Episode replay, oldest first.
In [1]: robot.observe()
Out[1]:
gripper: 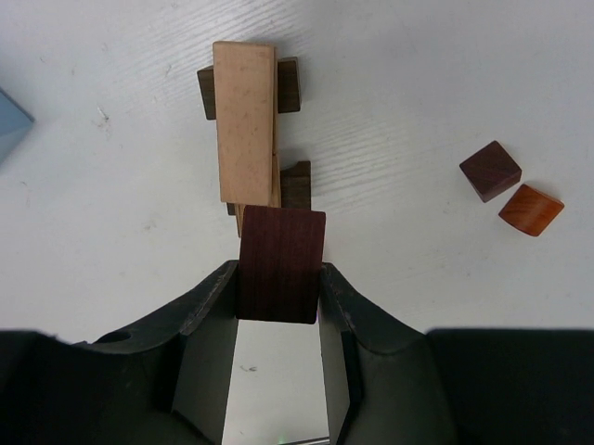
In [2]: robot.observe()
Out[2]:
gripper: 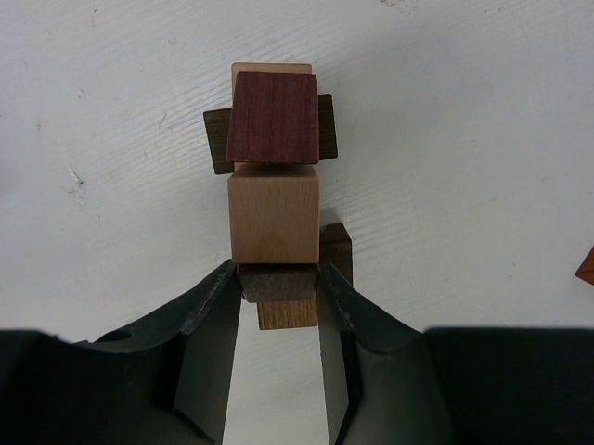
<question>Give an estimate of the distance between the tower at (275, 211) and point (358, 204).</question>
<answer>about 0.103 m</answer>
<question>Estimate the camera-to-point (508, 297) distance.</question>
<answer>about 0.232 m</answer>
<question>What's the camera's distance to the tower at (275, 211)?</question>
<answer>about 0.118 m</answer>
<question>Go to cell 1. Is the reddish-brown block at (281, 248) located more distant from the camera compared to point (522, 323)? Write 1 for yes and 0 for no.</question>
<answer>0</answer>
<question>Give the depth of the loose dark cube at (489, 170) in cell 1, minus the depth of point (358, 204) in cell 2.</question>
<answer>0.044 m</answer>
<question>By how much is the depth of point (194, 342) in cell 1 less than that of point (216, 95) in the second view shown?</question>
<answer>0.111 m</answer>
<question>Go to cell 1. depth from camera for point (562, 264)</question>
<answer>about 0.302 m</answer>
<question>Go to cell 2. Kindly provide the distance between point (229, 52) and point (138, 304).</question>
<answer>about 0.158 m</answer>
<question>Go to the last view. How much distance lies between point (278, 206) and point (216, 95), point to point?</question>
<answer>about 0.103 m</answer>
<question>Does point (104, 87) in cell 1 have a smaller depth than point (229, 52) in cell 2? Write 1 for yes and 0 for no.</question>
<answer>0</answer>
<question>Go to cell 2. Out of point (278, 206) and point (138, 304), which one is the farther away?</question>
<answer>point (138, 304)</answer>
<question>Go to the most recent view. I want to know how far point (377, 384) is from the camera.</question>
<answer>about 0.050 m</answer>
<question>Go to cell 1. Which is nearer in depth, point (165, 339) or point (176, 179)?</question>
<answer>point (165, 339)</answer>
